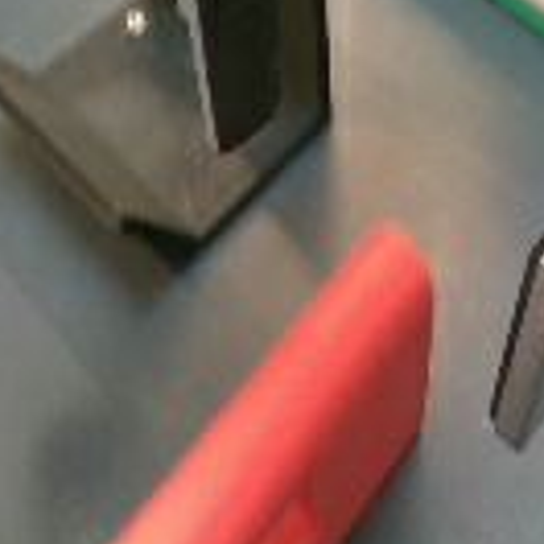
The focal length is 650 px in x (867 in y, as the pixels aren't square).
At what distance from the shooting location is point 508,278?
237mm

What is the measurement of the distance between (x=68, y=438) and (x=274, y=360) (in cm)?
10.4

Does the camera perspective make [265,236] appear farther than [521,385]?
Yes

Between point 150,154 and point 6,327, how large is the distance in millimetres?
78

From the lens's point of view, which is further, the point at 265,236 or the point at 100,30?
the point at 100,30

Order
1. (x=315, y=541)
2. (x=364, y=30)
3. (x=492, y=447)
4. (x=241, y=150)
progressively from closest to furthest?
1. (x=315, y=541)
2. (x=492, y=447)
3. (x=241, y=150)
4. (x=364, y=30)

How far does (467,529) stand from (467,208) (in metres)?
0.104

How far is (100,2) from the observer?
0.357m

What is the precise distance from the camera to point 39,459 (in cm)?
22.5

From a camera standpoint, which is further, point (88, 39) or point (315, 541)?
point (88, 39)

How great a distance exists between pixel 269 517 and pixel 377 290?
50mm

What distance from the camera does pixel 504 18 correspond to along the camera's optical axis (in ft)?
1.027

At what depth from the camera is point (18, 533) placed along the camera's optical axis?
0.212 m

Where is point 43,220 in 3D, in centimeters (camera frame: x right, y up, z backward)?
(-9.5, 1.5, -28.3)

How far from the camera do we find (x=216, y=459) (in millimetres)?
144

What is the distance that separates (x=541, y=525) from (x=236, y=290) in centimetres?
12.7

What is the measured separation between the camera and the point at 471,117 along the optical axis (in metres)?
0.282

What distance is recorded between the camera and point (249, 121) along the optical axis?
0.181 metres

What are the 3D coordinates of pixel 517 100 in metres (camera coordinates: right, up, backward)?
(0.109, 0.057, -0.284)

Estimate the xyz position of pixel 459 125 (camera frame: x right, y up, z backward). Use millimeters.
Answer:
(82, 48, -280)

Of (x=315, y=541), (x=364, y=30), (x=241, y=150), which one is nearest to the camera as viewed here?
(x=315, y=541)

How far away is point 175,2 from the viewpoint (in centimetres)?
33.5

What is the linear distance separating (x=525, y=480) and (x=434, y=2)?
0.651 feet
